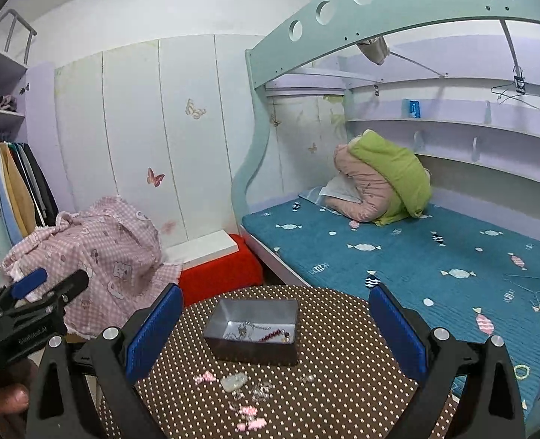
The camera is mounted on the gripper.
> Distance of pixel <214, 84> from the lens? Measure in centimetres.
It's roughly 134.3 cm from the lens.
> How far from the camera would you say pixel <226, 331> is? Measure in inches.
It's roughly 15.5 in from the lens.
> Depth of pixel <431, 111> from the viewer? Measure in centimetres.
It's roughly 116.5 cm from the lens.
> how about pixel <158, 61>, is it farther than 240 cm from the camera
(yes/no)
No.
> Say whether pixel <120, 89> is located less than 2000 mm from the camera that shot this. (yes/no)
Yes.
